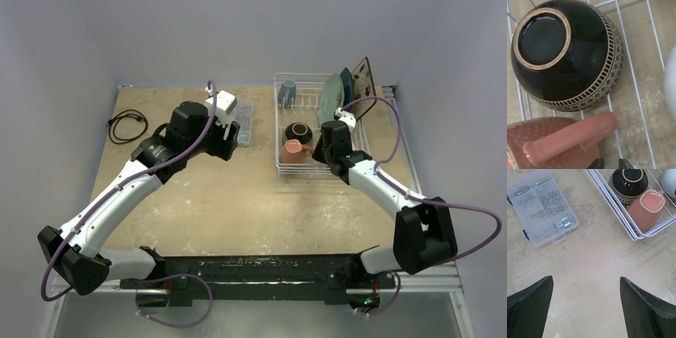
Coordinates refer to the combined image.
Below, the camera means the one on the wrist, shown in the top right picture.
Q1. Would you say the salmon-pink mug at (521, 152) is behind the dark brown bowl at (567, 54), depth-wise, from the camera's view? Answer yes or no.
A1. no

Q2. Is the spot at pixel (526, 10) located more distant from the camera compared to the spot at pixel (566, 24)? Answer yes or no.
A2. yes

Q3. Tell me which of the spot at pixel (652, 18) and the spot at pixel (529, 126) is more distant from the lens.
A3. the spot at pixel (652, 18)

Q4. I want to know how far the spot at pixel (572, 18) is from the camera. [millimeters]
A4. about 211 mm

